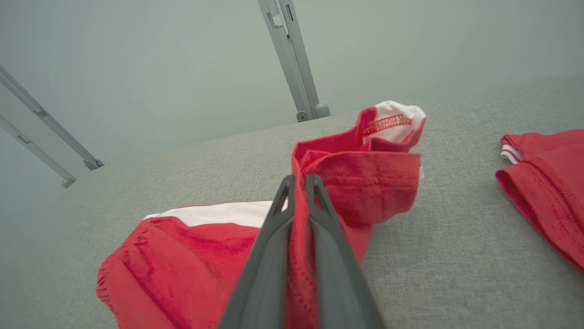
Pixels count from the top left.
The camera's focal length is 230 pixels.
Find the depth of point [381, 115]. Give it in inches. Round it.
Roughly 5 inches.
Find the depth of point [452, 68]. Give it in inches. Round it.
Roughly 22 inches.
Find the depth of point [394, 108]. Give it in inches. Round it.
Roughly 5 inches.
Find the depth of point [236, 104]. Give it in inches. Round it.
Roughly 29 inches.
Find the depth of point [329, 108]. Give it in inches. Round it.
Roughly 27 inches.
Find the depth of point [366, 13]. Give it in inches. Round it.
Roughly 20 inches.
